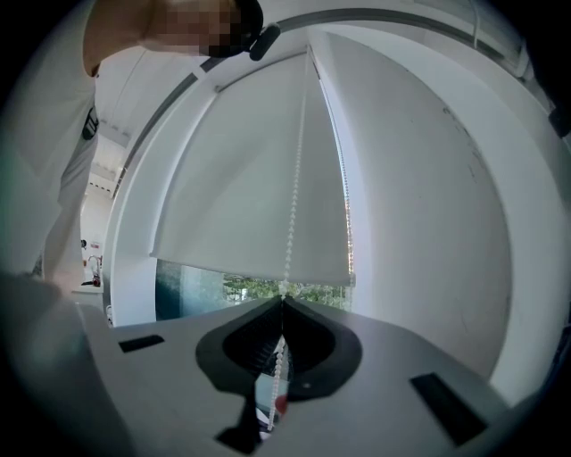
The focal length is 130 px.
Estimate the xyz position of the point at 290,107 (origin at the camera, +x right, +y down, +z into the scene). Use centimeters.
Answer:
(1.3, -40.2, 34.8)

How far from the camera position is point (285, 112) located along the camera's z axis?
34.8 cm

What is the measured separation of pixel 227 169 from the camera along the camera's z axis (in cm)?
36.4

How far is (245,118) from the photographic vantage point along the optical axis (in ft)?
1.337

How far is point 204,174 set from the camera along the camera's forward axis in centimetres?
39.8

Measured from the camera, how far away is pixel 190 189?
0.409 meters

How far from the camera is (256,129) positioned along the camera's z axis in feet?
1.206

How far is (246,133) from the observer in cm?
37.9

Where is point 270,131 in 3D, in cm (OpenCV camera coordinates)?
(-4.6, -29.4, 34.4)

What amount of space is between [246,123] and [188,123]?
0.537m

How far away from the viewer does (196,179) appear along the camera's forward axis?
16.06 inches

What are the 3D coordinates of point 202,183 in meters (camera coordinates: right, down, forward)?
(-0.274, -0.157, 0.389)

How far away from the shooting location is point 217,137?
436 mm
